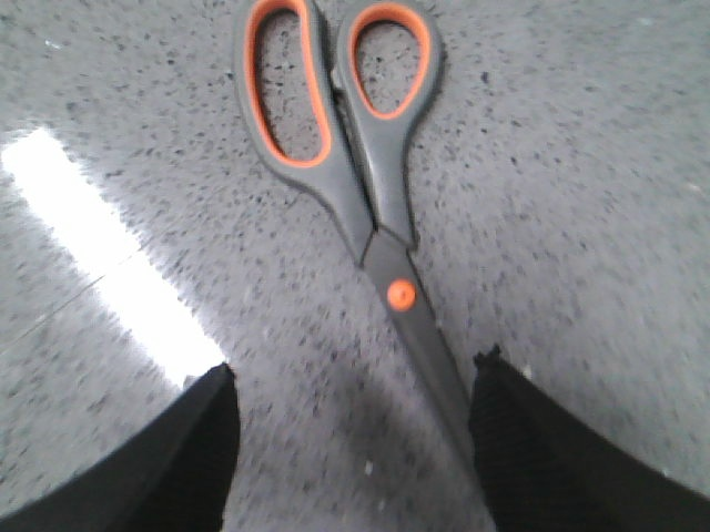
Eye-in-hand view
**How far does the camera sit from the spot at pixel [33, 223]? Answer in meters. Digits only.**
0.192

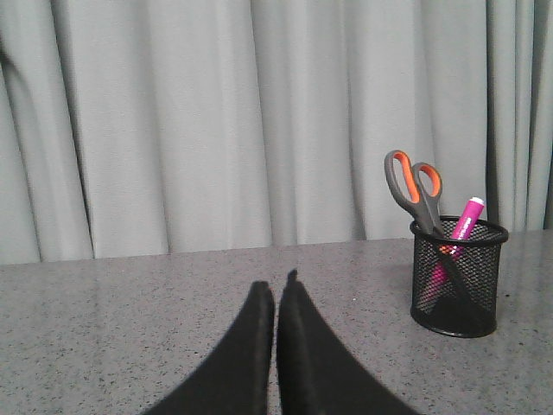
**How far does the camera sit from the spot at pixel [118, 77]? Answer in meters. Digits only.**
0.571

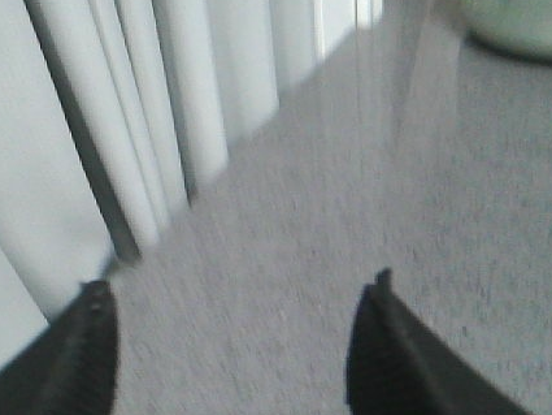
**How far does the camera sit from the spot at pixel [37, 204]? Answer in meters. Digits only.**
0.456

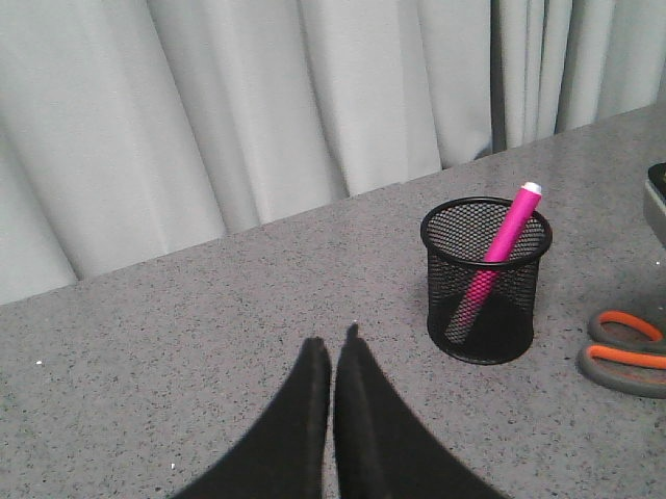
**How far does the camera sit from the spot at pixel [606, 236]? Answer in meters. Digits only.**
0.496

